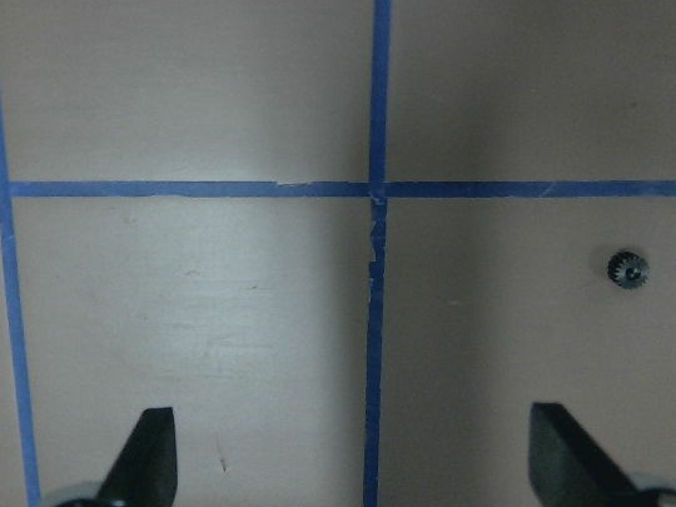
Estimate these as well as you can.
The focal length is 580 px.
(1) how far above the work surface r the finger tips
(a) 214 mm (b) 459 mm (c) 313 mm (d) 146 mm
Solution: (a) 214 mm
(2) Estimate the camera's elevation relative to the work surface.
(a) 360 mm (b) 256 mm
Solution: (a) 360 mm
